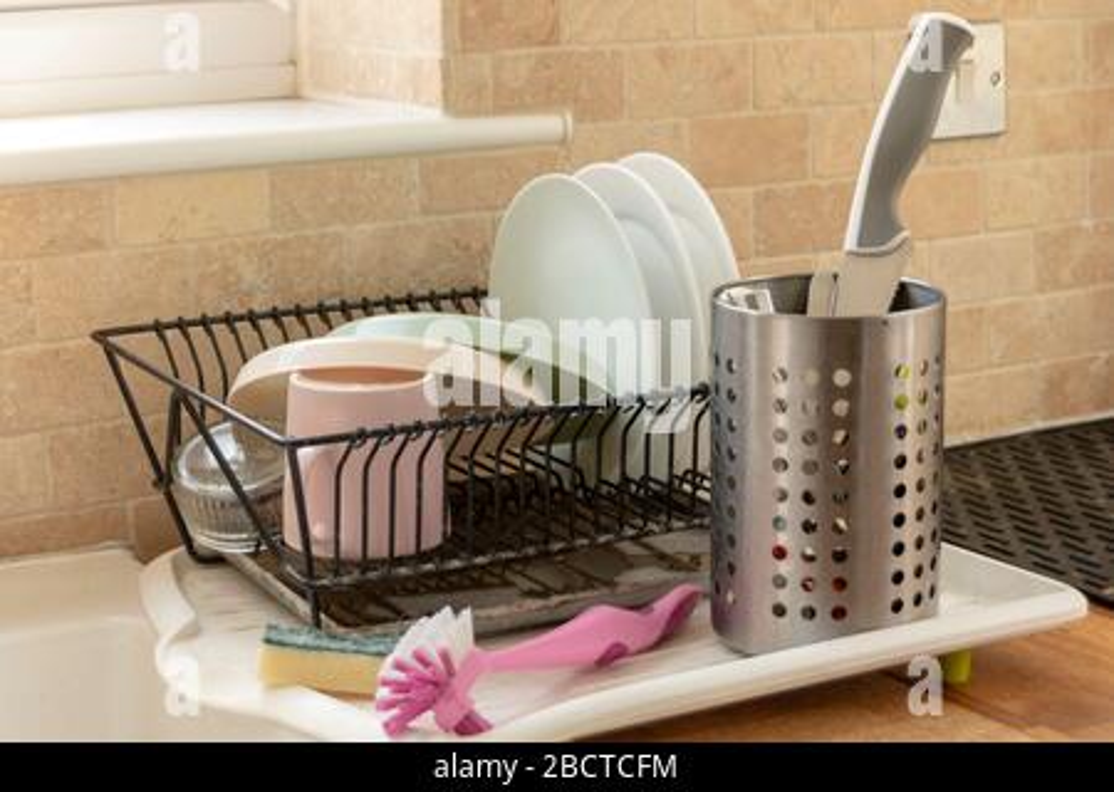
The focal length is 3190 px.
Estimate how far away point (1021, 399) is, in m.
2.153
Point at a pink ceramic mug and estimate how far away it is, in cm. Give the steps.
Pixel: (365, 461)
Opposite edges: (350, 370), (379, 558)
Span in the image = √((379 − 350)² + (558 − 370)²) = 190 px
Real span ≈ 10.0 cm
Depth = focal length × real span ÷ span in the image = 3190 × 10.0 ÷ 190 = 167.9 cm
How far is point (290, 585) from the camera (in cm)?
168.9
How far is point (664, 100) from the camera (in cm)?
196.6
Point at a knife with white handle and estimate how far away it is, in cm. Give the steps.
Pixel: (894, 167)
Opposite edges: (847, 315), (944, 13)
Span in the image = √((944 − 847)² + (315 − 13)²) = 317 px
Real span ≈ 16.0 cm
Depth = focal length × real span ÷ span in the image = 3190 × 16.0 ÷ 317 = 161.0 cm
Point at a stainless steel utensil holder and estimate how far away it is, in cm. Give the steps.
Pixel: (825, 464)
Opposite edges: (805, 275), (810, 642)
Span in the image = √((810 − 805)² + (642 − 275)²) = 367 px
Real span ≈ 18.3 cm
Depth = focal length × real span ÷ span in the image = 3190 × 18.3 ÷ 367 = 159.1 cm
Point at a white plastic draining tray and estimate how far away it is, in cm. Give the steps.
Pixel: (580, 701)
Opposite edges: (157, 664), (1085, 612)
Span in the image = √((1085 − 157)² + (664 − 612)²) = 929 px
Real span ≈ 47.5 cm
Depth = focal length × real span ÷ span in the image = 3190 × 47.5 ÷ 929 = 163.1 cm
